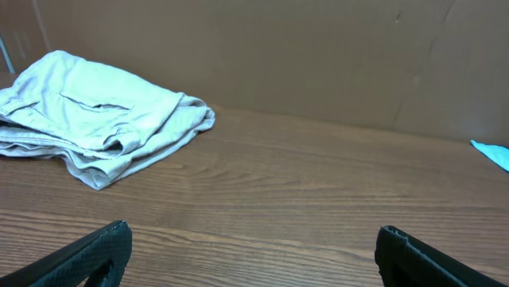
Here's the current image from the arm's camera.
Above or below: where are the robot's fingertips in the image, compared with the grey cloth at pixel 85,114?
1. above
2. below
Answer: 2
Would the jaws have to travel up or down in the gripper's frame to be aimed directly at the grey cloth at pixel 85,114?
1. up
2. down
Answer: 2
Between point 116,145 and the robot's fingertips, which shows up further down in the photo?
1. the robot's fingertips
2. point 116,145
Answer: 1
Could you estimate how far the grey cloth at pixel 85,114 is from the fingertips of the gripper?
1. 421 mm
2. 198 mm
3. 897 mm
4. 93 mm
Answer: 1
